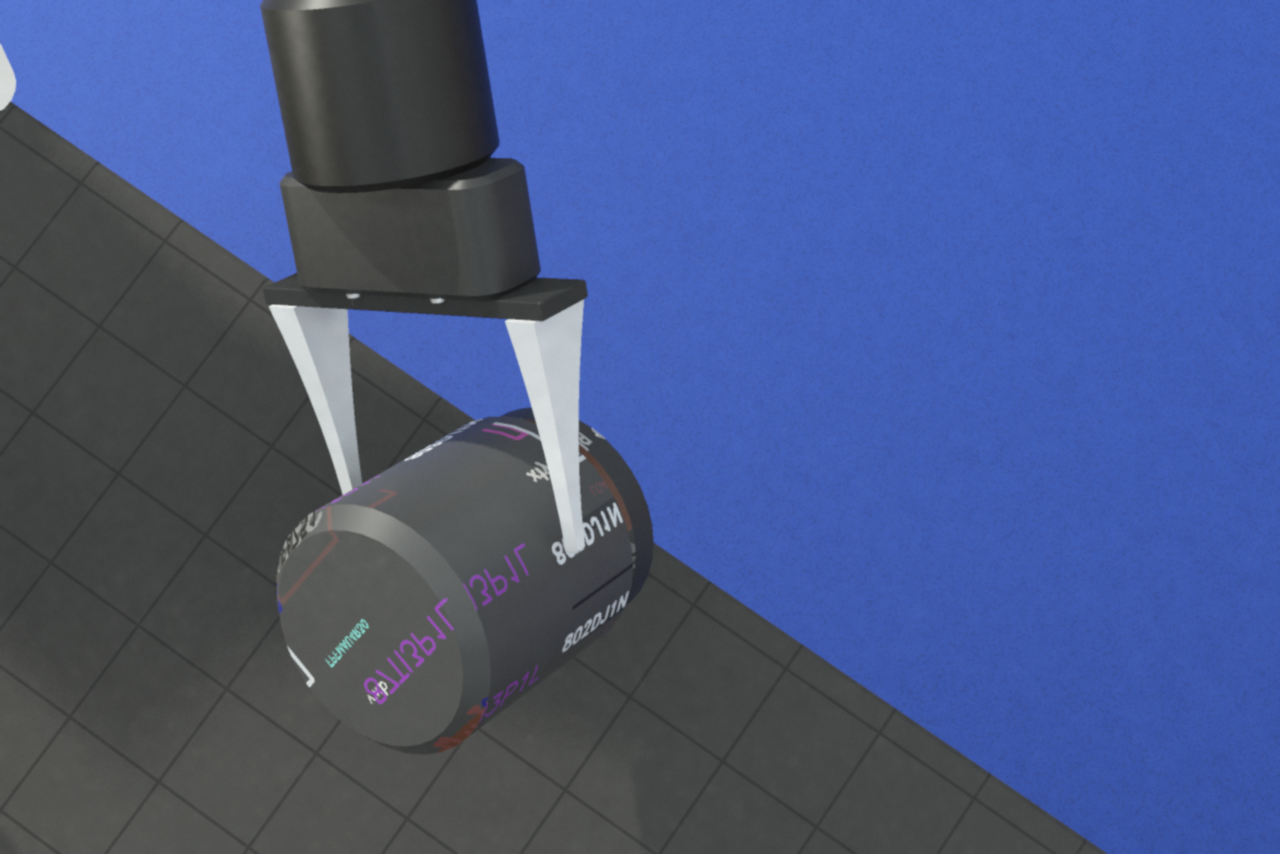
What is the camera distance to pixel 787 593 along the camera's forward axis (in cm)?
159.0

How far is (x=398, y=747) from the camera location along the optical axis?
0.70 meters

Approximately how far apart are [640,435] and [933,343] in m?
0.23

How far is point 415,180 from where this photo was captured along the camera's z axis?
649 mm

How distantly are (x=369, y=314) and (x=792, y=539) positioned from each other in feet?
1.17

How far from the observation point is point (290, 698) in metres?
0.82

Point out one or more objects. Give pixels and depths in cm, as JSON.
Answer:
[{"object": "jar", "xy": [458, 581], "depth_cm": 66.0}]

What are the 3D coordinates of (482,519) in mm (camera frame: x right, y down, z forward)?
(-49, 29, 679)

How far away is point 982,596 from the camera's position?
1588mm

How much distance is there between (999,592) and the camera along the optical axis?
1.59 m

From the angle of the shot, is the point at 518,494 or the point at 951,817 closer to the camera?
the point at 518,494

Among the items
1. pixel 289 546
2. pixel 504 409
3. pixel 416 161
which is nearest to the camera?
pixel 416 161

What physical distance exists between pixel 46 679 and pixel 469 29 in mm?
326

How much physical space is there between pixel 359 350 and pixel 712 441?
0.78 meters

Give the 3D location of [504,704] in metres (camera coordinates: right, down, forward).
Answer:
(-0.042, 0.087, 0.688)

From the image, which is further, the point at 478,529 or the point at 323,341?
the point at 323,341

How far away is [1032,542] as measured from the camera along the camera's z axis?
5.237ft

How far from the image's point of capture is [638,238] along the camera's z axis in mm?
1649
